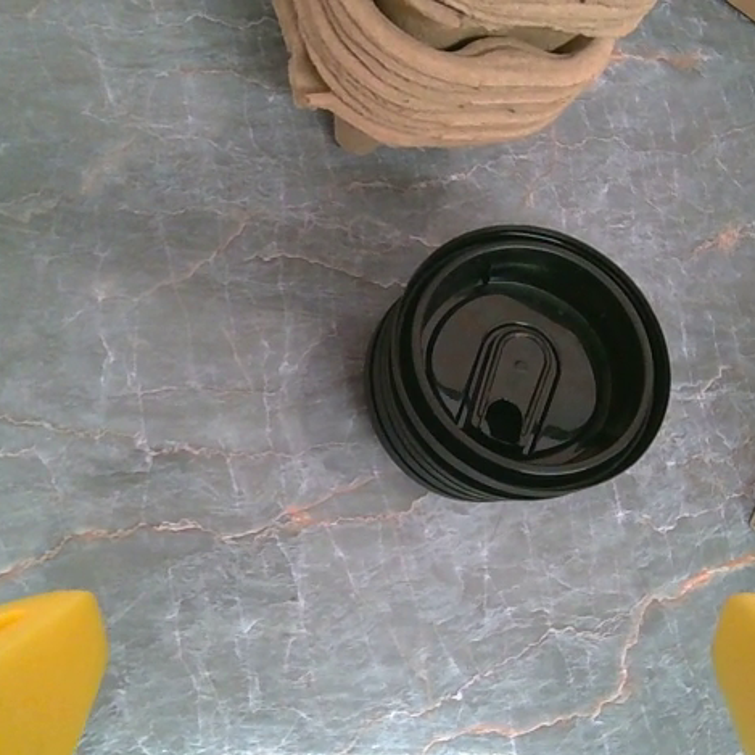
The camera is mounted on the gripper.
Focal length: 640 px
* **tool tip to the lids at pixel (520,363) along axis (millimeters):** 133
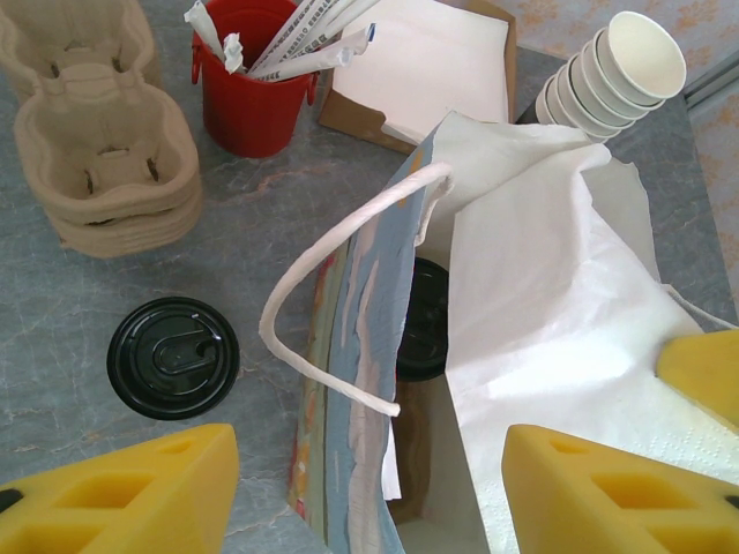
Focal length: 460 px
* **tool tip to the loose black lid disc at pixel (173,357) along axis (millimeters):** 211
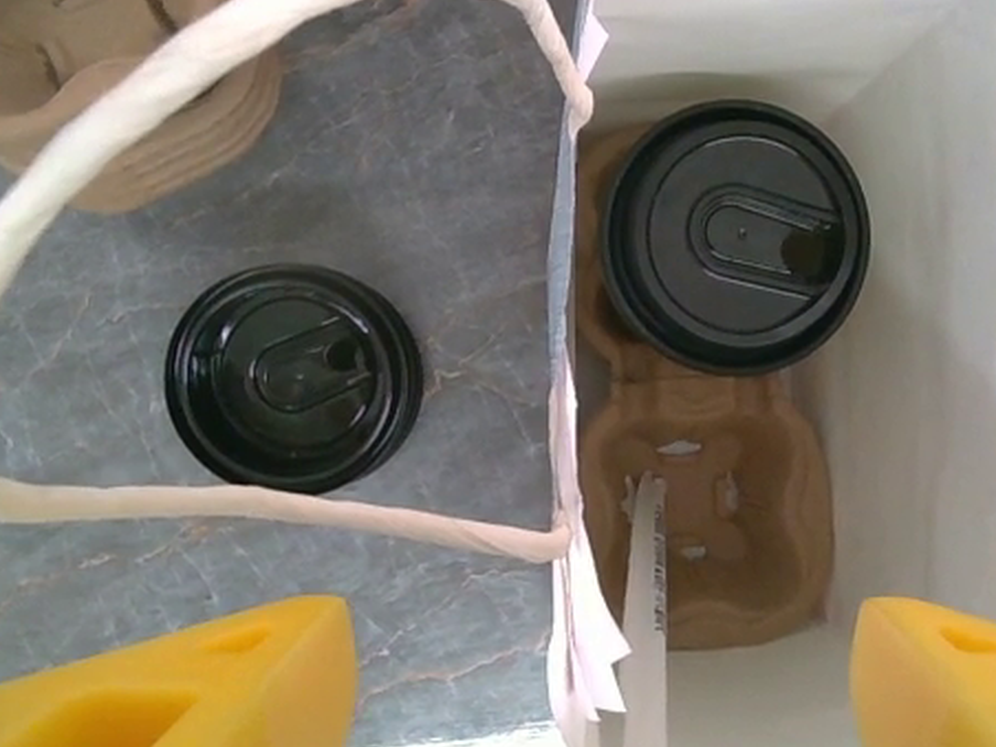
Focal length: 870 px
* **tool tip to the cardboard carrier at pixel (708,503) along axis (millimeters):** 248
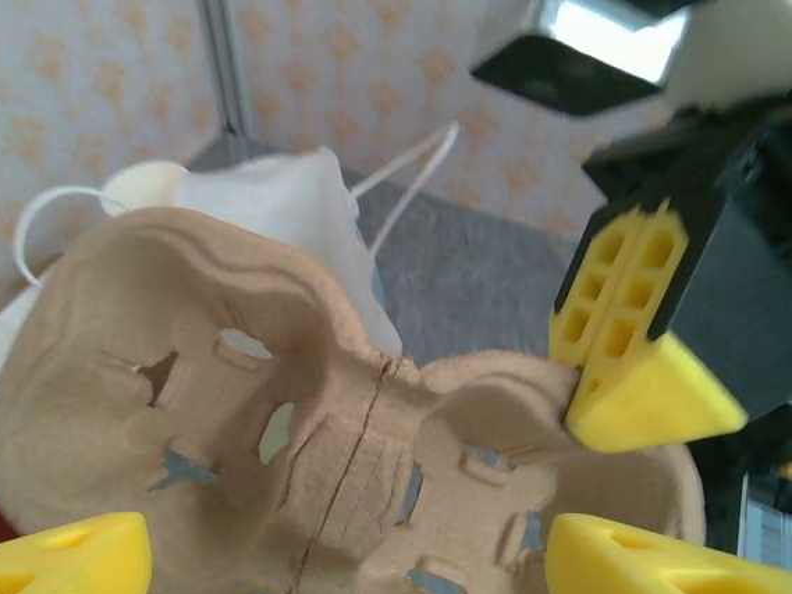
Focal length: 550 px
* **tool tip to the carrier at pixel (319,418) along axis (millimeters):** 53
